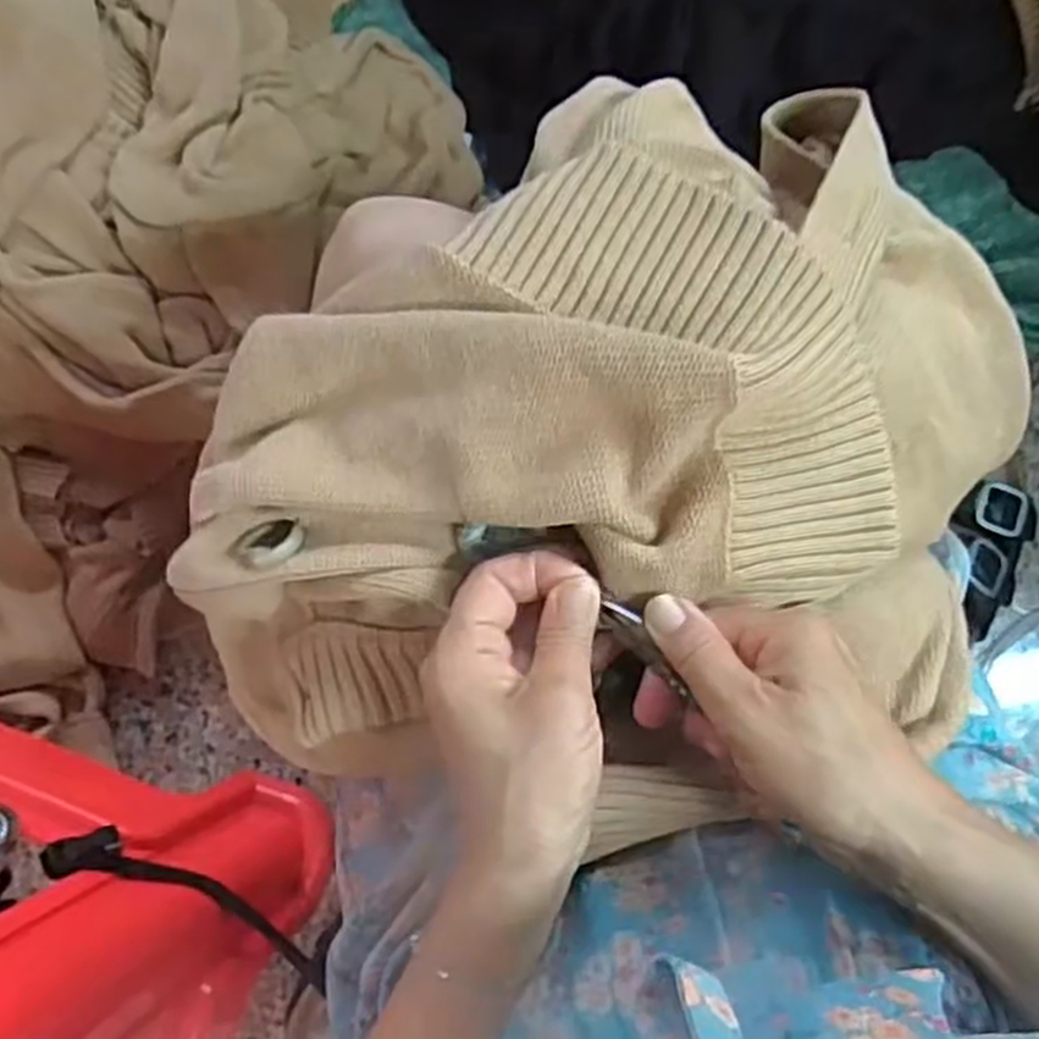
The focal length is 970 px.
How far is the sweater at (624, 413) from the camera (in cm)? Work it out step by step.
Edges: (211, 429), (1027, 429)
Actual size ≈ 34.2 cm
Size in pixels = 1027 - 211 = 816 px
Distance = focal length * actual size / size in pixels = 970 * 34.2 / 816 = 40.7 cm
